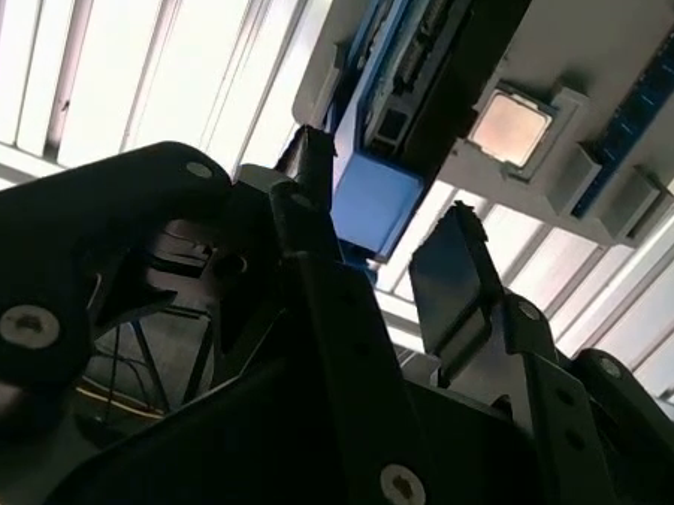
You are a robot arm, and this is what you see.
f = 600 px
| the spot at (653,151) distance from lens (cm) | 31 |
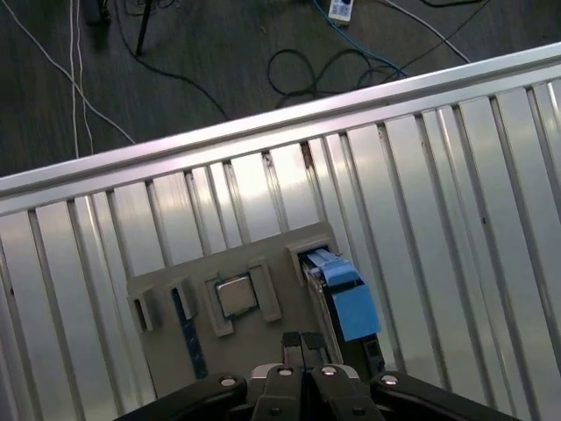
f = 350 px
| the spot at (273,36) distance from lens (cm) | 120 |
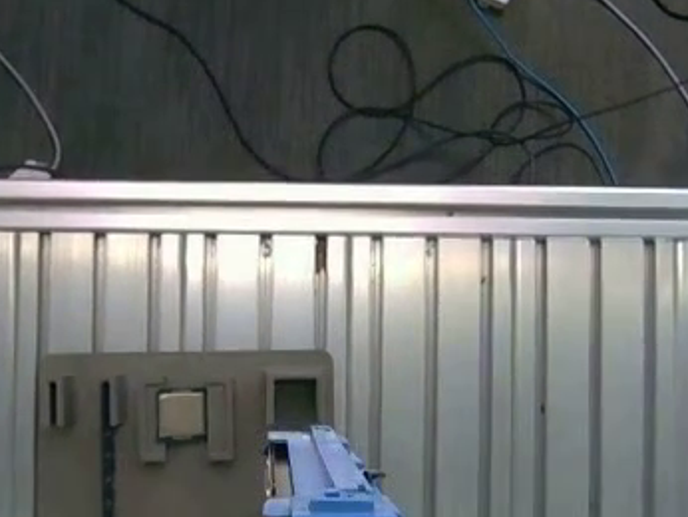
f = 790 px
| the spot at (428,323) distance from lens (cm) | 58 |
